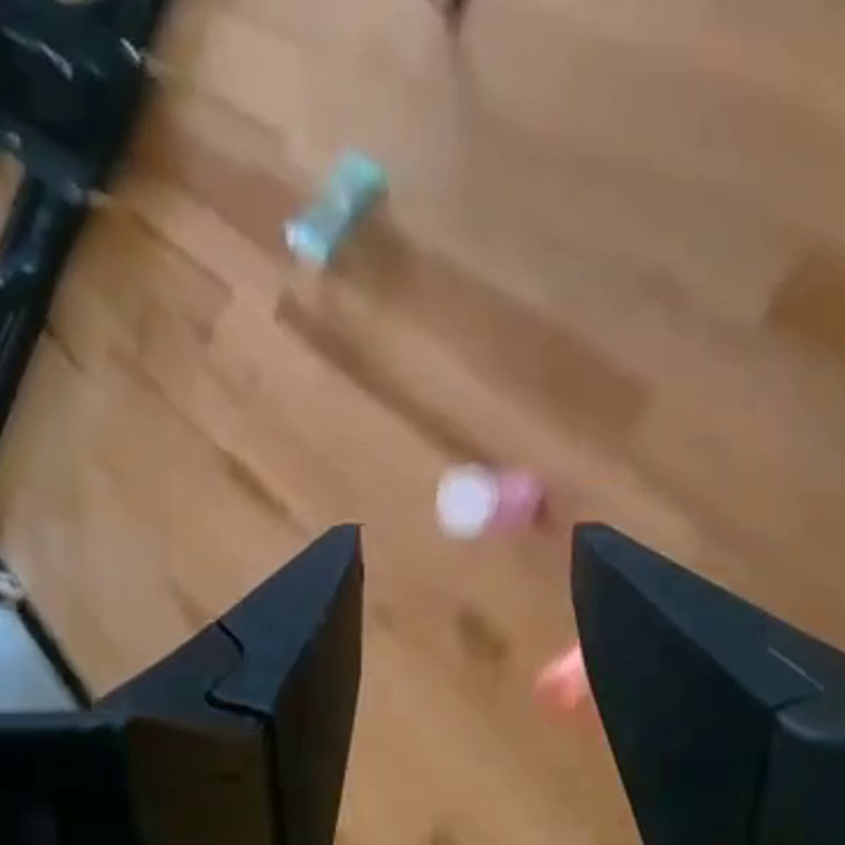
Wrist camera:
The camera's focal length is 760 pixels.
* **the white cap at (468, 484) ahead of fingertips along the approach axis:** 0.196 m
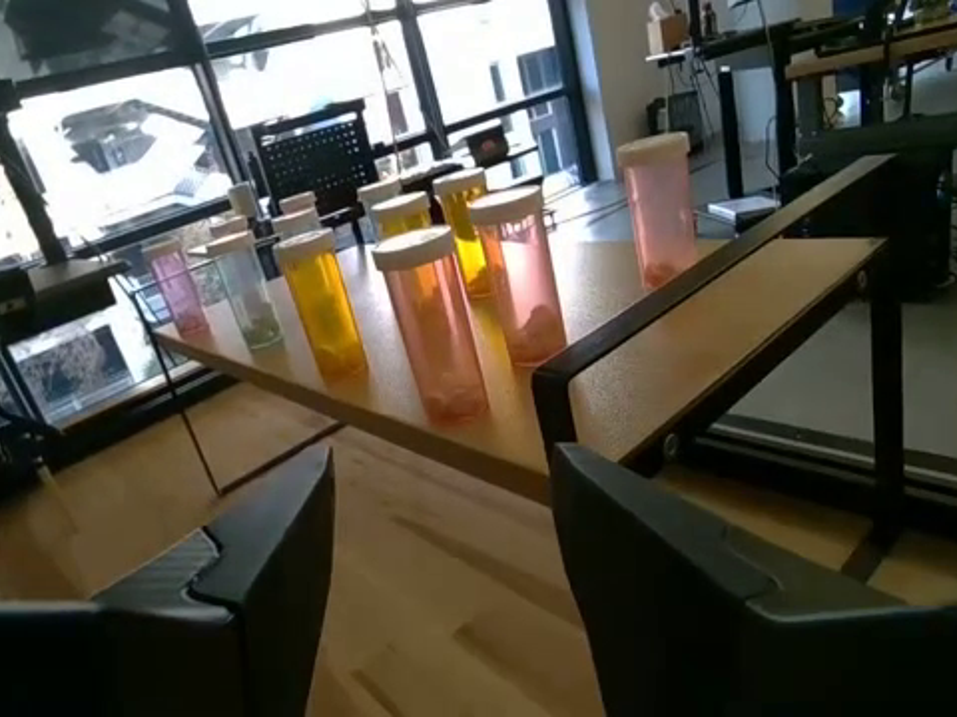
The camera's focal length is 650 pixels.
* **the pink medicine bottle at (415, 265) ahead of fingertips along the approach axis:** 0.098 m
